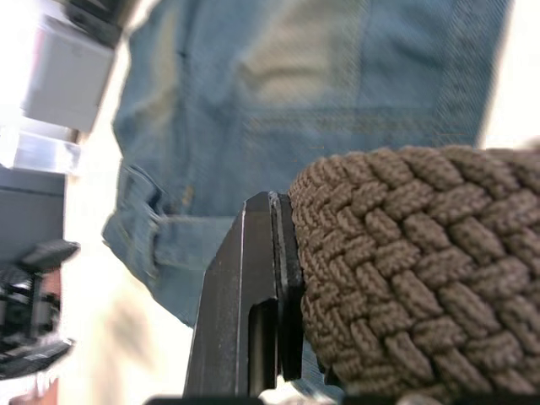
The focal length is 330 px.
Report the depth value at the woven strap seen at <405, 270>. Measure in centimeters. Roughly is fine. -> roughly 5 cm
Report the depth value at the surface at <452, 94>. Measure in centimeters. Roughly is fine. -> roughly 15 cm
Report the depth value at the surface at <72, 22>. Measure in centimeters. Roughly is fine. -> roughly 58 cm
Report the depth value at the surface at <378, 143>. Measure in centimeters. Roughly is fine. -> roughly 17 cm
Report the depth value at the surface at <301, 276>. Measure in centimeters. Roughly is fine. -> roughly 6 cm
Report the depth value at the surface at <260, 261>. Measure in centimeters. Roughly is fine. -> roughly 6 cm
